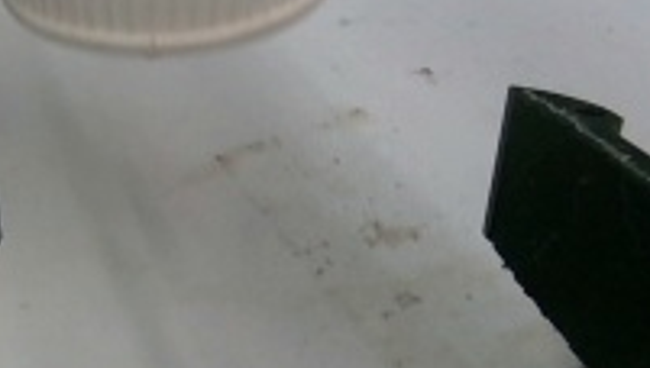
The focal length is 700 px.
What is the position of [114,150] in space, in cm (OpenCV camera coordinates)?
(-9.0, -1.5, 29.2)

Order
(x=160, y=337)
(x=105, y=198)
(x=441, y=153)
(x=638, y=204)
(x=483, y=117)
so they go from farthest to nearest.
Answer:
1. (x=483, y=117)
2. (x=441, y=153)
3. (x=105, y=198)
4. (x=160, y=337)
5. (x=638, y=204)

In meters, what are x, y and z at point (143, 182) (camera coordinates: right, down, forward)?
(-0.074, -0.001, 0.278)

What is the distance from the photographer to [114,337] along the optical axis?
8.70 inches

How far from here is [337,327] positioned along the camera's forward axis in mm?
234

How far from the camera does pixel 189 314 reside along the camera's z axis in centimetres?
23.2

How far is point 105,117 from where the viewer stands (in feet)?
1.017

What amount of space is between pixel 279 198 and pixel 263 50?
0.113m

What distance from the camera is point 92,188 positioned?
27.3 centimetres

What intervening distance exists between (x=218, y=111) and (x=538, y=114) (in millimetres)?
227

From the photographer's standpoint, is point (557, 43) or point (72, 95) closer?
point (72, 95)

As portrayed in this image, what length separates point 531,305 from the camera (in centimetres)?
24.9

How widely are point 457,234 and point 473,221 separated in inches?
0.42

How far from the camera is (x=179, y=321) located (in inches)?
9.01

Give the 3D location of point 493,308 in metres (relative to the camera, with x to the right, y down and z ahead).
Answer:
(0.053, 0.041, 0.247)

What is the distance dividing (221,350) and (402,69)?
0.186 meters

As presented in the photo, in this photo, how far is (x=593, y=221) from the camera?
9.7cm

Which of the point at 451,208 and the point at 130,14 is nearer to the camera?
the point at 130,14

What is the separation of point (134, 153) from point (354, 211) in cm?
9.6

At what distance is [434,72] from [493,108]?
35 mm

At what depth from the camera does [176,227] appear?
0.261 m

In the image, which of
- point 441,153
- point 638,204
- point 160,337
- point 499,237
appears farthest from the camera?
point 441,153

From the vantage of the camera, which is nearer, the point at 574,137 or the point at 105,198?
the point at 574,137
